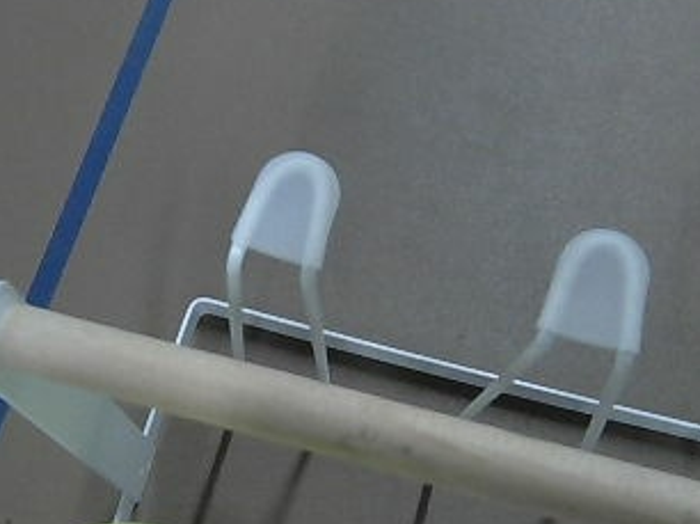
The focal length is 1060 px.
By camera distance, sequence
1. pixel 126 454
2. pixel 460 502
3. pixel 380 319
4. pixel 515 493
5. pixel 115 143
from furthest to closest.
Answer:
pixel 115 143 → pixel 380 319 → pixel 460 502 → pixel 126 454 → pixel 515 493

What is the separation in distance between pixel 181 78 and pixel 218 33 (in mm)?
26

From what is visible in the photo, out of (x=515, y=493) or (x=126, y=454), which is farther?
(x=126, y=454)

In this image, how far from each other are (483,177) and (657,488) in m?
0.232

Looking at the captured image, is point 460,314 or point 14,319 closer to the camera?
point 14,319

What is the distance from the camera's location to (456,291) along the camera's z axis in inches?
15.42

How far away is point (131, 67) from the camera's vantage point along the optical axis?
0.431 m

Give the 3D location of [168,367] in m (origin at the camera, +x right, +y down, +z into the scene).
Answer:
(-0.035, 0.020, 0.199)

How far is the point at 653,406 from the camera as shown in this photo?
0.374 m

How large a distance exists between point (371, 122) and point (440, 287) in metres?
0.074

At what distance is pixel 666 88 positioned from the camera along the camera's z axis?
42.3 centimetres

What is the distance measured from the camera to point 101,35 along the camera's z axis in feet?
1.431

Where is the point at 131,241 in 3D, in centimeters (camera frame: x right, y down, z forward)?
(-8.4, -0.8, 40.1)

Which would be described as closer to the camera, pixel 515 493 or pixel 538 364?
pixel 515 493

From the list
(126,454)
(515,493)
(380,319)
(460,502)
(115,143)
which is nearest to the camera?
(515,493)

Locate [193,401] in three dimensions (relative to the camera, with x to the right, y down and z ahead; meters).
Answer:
(-0.030, 0.026, 0.198)

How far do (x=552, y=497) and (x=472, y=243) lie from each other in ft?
0.707

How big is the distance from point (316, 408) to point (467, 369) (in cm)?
17.9

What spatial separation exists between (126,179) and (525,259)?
0.156 m

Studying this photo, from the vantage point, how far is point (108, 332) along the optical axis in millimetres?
205

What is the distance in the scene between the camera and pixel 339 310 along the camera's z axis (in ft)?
1.276

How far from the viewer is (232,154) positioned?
415 millimetres

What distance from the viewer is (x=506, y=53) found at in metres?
0.430
